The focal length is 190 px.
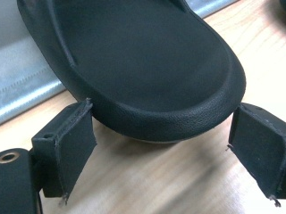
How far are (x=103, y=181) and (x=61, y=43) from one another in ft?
0.270

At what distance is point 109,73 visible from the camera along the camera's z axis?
0.100 m

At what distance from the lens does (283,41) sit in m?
0.160

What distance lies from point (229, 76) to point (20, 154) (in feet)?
0.300

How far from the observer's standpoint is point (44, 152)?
0.210 ft

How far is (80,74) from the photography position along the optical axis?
98 mm

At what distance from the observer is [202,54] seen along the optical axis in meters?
0.108

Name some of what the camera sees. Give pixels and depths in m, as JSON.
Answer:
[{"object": "matte black sandal", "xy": [142, 67], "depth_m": 0.103}]

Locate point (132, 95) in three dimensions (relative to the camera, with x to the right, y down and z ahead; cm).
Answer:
(-0.5, -0.5, 9.0)

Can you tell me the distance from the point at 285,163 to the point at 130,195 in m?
0.074

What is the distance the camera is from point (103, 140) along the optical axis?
123 millimetres

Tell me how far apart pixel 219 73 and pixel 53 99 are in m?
0.116

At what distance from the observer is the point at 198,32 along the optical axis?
0.415ft

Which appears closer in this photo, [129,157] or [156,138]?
[156,138]

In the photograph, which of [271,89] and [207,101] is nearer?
[207,101]

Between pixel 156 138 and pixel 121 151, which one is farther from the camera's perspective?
pixel 121 151

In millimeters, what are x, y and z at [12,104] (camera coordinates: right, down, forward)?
(-94, -2, 139)

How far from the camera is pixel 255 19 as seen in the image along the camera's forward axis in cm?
17.7
